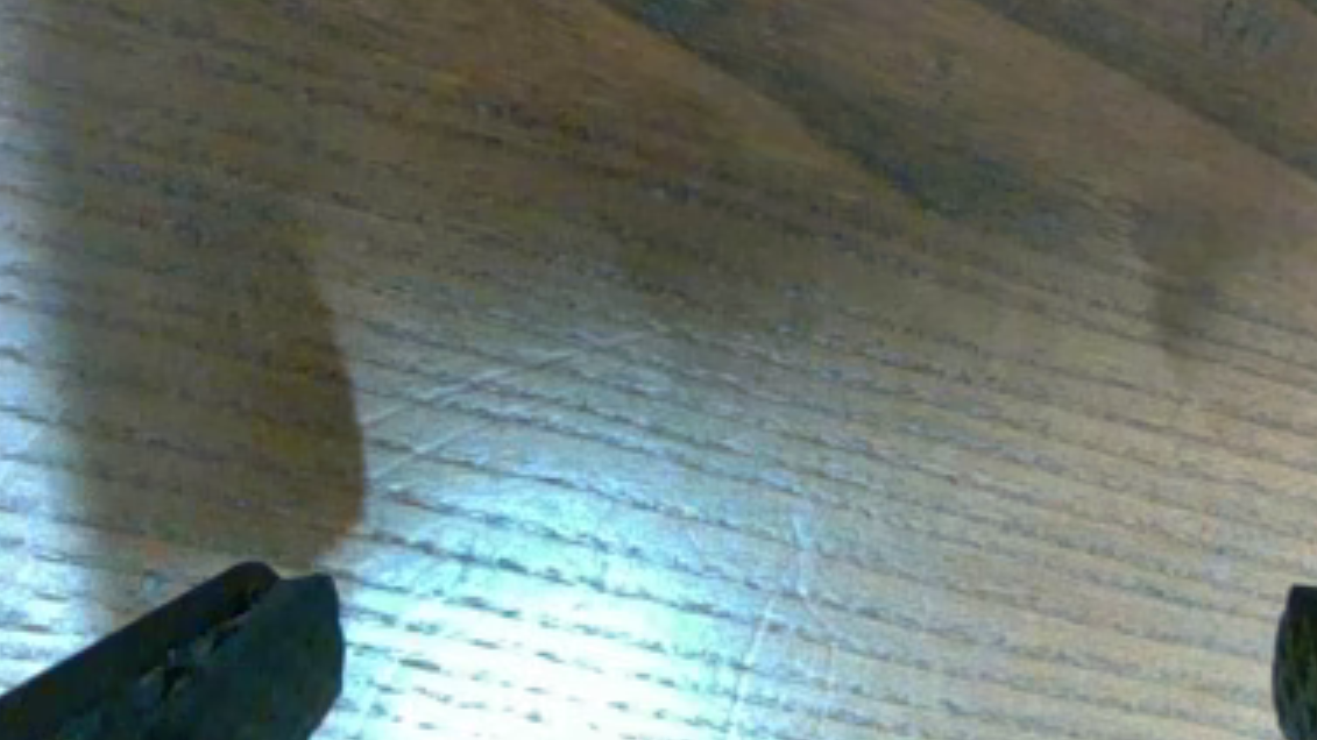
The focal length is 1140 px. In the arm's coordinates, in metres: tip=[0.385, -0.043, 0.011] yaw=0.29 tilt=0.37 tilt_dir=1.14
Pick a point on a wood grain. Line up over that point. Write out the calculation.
Wood grain: pixel (829, 144)
Going straight down, the gripper lands at: (759, 532)
Offset right in the picture ≈ 0.006 m
Offset up in the picture ≈ 0.039 m
Picture right, in the arm's axes = (cos(yaw), sin(yaw)) = (cos(0.29), sin(0.29)) = (0.958, 0.286)
Picture up, in the arm's axes = (-sin(yaw), cos(yaw)) = (-0.286, 0.958)
Move = offset right * picture right + offset up * picture up = 0.006 * (0.958, 0.286) + 0.039 * (-0.286, 0.958) = (-0.005, 0.039) m
New position = tip + move = (0.385, -0.043) + (-0.005, 0.039) = (0.380, -0.004) m
Length of the move = sqrt((-0.005)^2 + 0.039^2) = 0.039 m
Lined up before moving (within 0.02 m)? 0.039 >= 0.02, so no
